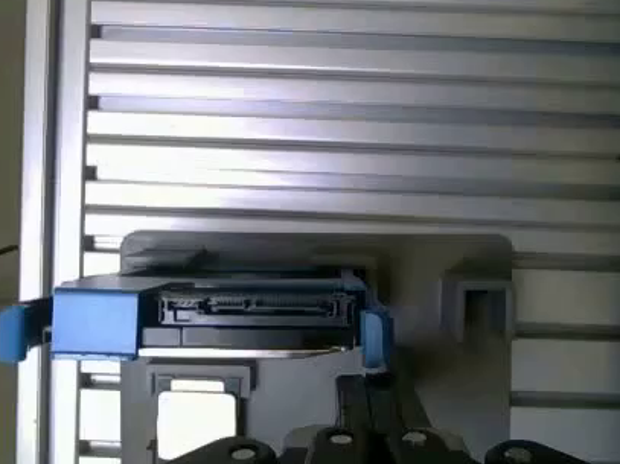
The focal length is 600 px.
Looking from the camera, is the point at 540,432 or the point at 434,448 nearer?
the point at 434,448

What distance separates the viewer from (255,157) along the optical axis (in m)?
0.334

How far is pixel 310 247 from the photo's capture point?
0.335 meters

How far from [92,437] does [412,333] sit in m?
0.193

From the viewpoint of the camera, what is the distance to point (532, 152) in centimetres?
32.8

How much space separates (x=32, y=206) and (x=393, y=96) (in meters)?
0.214

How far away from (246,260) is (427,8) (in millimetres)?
173

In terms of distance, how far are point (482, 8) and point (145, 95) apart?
0.637 ft

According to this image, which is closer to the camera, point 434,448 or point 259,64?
point 434,448

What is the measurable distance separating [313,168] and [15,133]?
103.5 cm

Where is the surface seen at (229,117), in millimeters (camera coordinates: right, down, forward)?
(-45, -64, 334)

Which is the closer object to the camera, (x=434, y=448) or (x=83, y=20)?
(x=434, y=448)

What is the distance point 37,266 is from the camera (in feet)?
1.121

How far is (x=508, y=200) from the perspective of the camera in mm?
330

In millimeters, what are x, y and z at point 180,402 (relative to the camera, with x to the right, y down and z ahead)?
(-69, 91, 322)

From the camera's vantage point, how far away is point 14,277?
118.7 centimetres

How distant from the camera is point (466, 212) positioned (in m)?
0.331

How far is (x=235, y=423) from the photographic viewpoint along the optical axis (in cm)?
32.4

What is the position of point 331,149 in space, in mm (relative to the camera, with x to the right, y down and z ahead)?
(12, -46, 332)

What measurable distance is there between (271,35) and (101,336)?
0.210m

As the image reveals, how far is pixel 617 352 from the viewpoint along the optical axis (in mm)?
333
